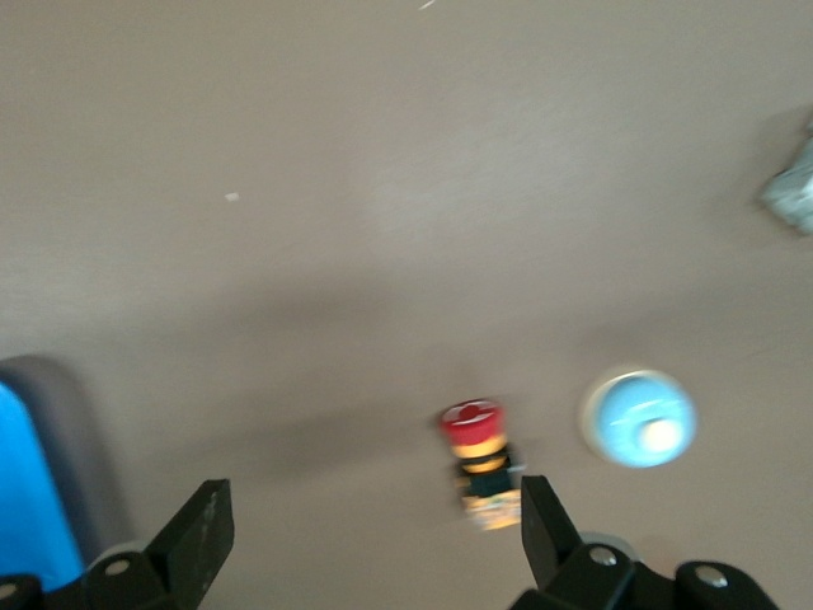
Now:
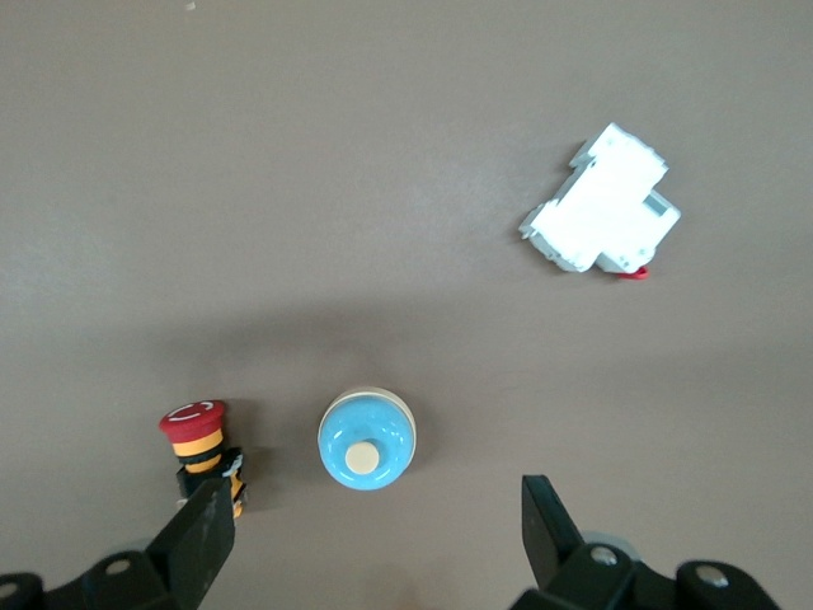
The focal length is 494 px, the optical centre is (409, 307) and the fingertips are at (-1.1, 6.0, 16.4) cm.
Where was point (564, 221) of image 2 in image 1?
out of view
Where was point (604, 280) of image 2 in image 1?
out of view
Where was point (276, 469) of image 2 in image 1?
[547, 458]
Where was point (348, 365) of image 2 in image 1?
[602, 349]
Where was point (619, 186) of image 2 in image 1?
out of view
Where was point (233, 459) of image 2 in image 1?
[511, 455]
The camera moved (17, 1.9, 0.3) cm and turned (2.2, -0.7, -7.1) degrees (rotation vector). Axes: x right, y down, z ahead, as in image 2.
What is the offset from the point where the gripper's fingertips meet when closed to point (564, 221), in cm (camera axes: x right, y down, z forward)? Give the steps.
Same point in image 1: out of view, so can't triangulate
Estimated depth: about 28.2 cm
Right of the camera = (x - centre x) * depth / focal length = (564 - 409) * 28.2 / 494 = 8.8 cm
Down from the camera = (y - centre y) * depth / focal length = (221 - 307) * 28.2 / 494 = -4.9 cm
Offset = (right, down, depth) - fingertips = (8.8, -4.9, 28.2) - (-1.1, 6.0, 16.4) = (9.9, -10.9, 11.8) cm
If I closed now, would that point be between the fingertips? no
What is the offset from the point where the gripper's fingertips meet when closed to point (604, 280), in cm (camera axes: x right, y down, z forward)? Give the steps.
Same point in image 1: out of view, so can't triangulate
Estimated depth: about 32.0 cm
Right of the camera = (x - centre x) * depth / focal length = (604 - 409) * 32.0 / 494 = 12.6 cm
Down from the camera = (y - centre y) * depth / focal length = (280 - 307) * 32.0 / 494 = -1.7 cm
Offset = (right, down, depth) - fingertips = (12.6, -1.7, 32.0) - (-1.1, 6.0, 16.4) = (13.7, -7.7, 15.6) cm
If I closed now, would that point be between the fingertips? no
